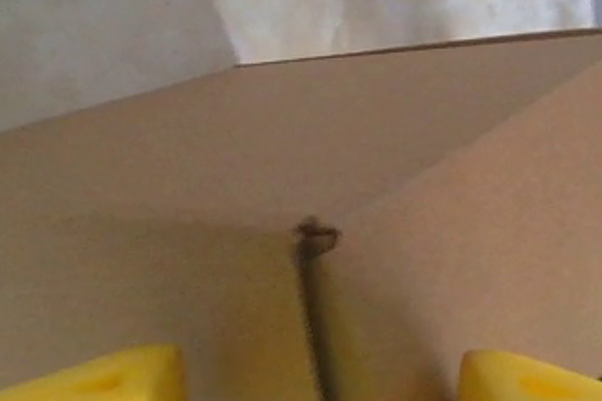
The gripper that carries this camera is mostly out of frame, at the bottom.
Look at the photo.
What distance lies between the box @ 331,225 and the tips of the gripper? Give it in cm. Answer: 2.3
